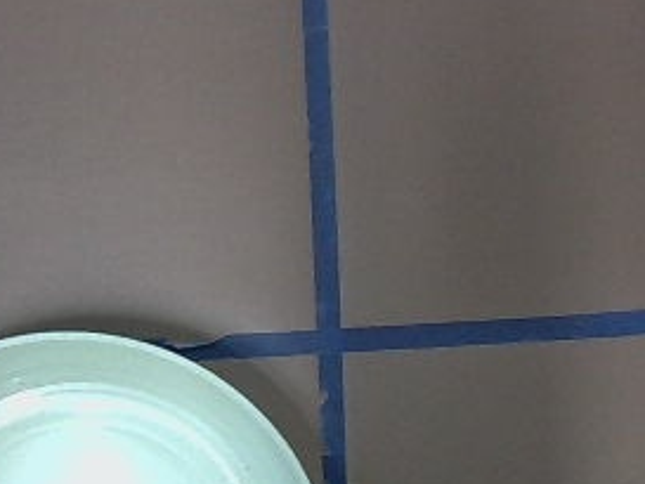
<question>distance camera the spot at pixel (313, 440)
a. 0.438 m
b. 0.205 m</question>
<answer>a.</answer>
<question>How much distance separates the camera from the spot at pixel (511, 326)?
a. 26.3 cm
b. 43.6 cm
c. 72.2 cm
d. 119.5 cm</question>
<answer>b.</answer>
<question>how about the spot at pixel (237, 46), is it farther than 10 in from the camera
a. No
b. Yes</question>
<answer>b.</answer>
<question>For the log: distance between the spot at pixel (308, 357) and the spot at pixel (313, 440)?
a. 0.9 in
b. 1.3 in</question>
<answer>b.</answer>
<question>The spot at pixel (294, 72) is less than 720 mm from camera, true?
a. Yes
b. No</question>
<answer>a.</answer>
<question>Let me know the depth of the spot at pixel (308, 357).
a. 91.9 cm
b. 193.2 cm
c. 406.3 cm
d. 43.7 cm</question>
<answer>d.</answer>
